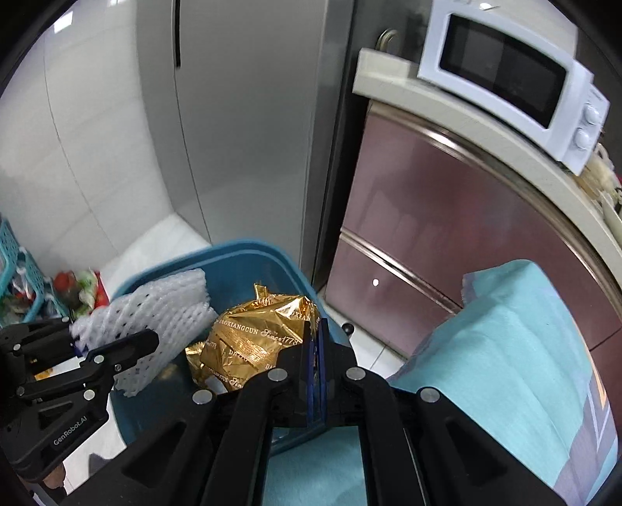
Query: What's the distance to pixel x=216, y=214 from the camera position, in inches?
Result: ~34.8 inches
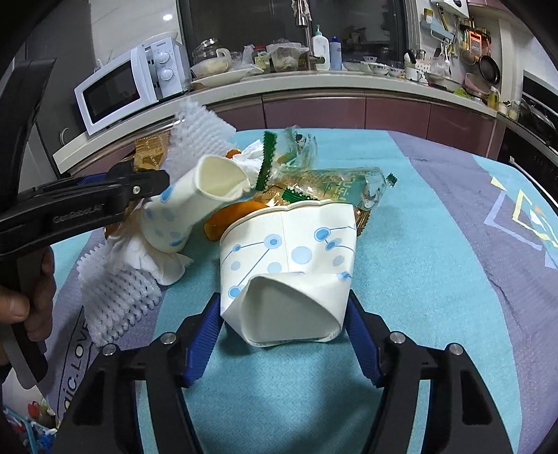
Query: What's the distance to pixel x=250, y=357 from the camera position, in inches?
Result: ~4.1 inches
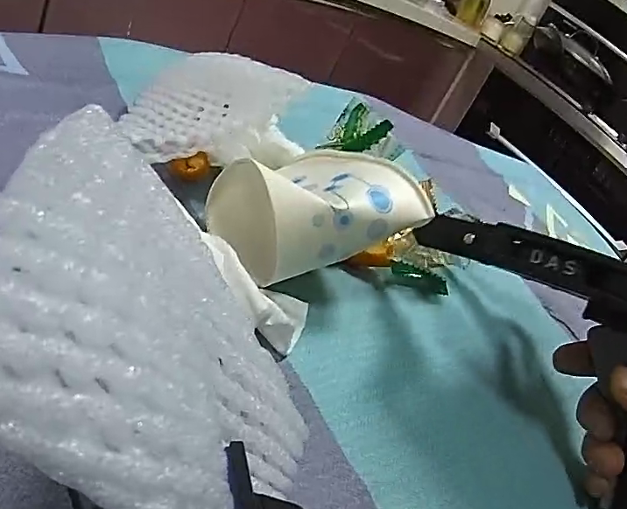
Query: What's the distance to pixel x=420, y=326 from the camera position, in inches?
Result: ~11.0 inches
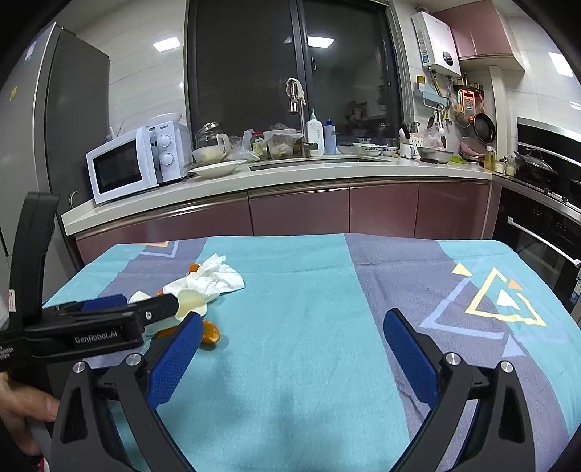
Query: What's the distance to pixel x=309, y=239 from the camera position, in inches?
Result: ~15.0 inches
